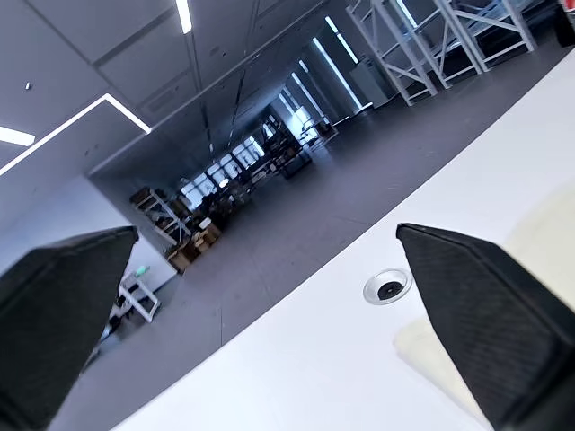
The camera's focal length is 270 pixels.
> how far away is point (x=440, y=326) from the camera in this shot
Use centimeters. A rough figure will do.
8 cm
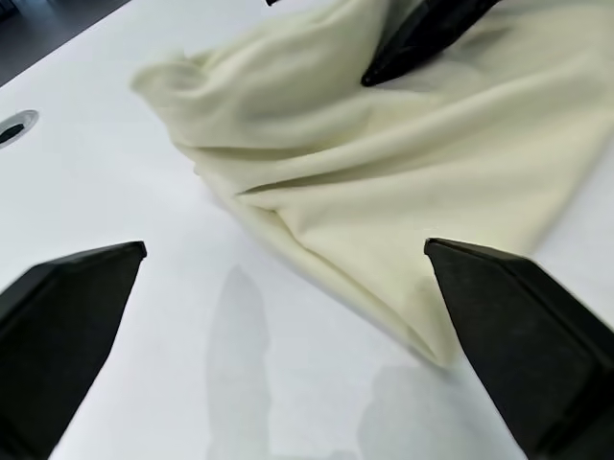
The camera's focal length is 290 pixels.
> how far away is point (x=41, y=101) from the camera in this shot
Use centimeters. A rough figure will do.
31 cm
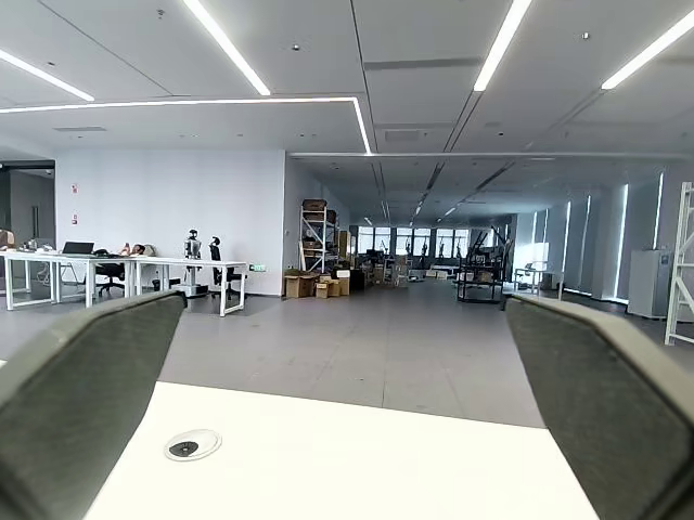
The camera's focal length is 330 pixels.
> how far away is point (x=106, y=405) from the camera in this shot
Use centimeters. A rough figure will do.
6 cm
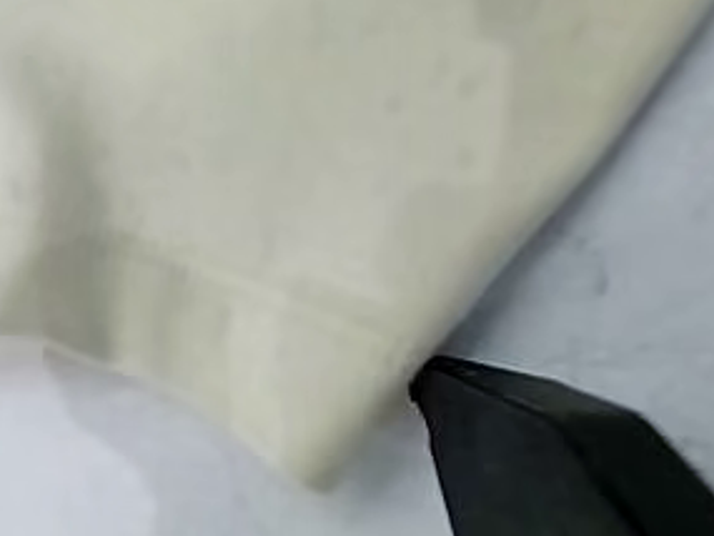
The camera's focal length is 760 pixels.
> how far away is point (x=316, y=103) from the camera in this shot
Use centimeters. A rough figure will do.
9 cm
